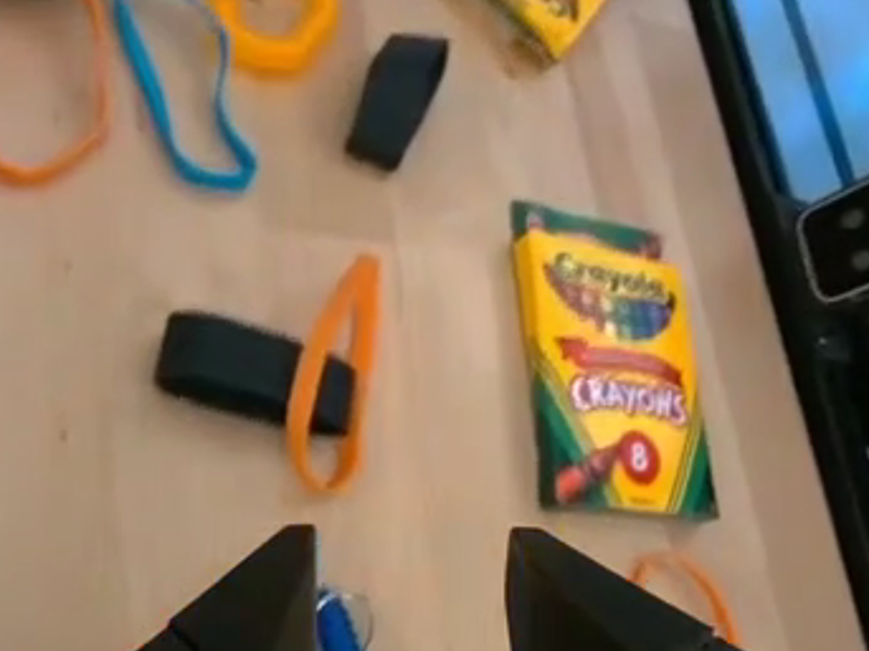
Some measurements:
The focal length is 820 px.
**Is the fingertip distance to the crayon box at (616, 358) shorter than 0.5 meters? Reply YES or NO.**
YES.

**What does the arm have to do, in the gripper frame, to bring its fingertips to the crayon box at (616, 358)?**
Right 0.088 meters, down 0.021 meters, forward 0.176 meters.

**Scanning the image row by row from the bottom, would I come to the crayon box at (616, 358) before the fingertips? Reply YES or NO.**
NO.

